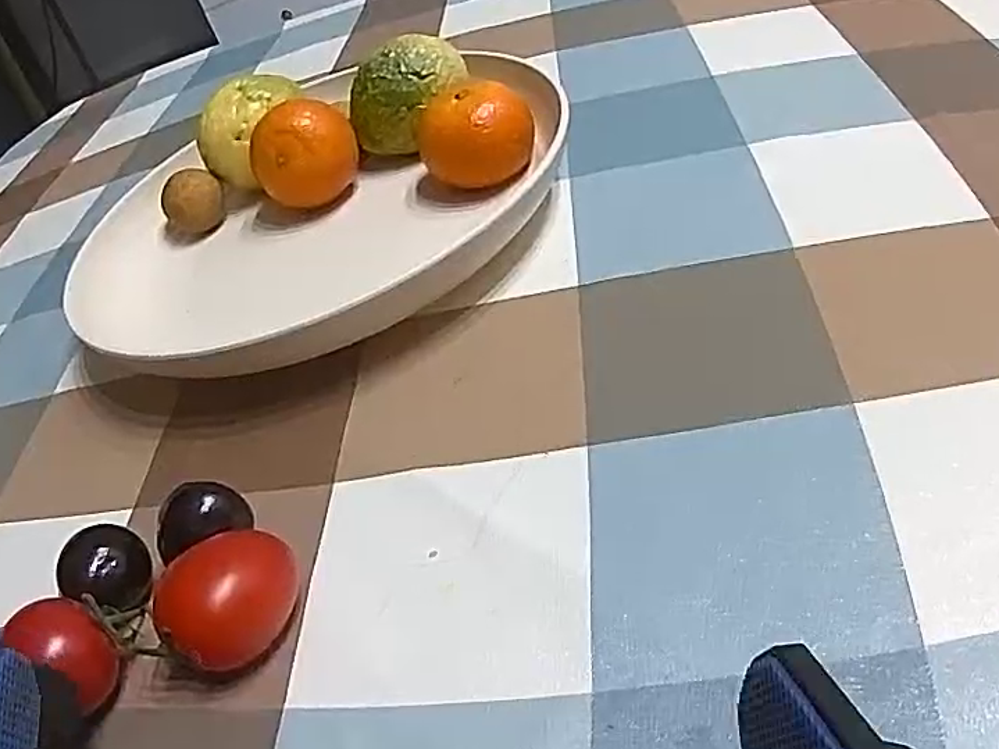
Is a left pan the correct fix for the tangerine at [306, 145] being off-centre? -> yes
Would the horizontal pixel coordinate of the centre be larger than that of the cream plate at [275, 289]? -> yes
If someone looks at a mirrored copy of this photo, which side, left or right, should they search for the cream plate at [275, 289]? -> right
